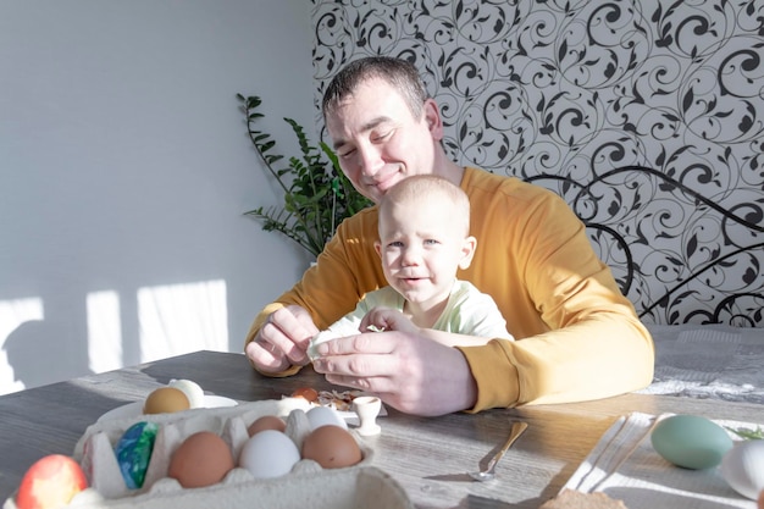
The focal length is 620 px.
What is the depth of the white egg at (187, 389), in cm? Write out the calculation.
Opposite edges: (175, 379), (202, 407)
Physical size ≈ 5.3 cm
Size in the image = √((202 - 175)² + (407 - 379)²) = 39 px
Distance = focal length · physical size / size in the image = 620 · 5.3 / 39 = 84.3 cm
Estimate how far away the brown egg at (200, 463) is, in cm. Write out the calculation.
Opposite edges: (168, 464), (234, 464)
Physical size ≈ 5.5 cm
Size in the image = 234 - 168 = 66 px
Distance = focal length · physical size / size in the image = 620 · 5.5 / 66 = 51.7 cm
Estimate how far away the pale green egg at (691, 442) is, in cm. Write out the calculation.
Opposite edges: (651, 442), (733, 442)
Physical size ≈ 8.2 cm
Size in the image = 733 - 651 = 82 px
Distance = focal length · physical size / size in the image = 620 · 8.2 / 82 = 62.0 cm
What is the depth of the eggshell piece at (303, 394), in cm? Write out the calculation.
Opposite edges: (293, 392), (318, 400)
Physical size ≈ 3.7 cm
Size in the image = √((318 - 293)² + (400 - 392)²) = 26 px
Distance = focal length · physical size / size in the image = 620 · 3.7 / 26 = 88.2 cm
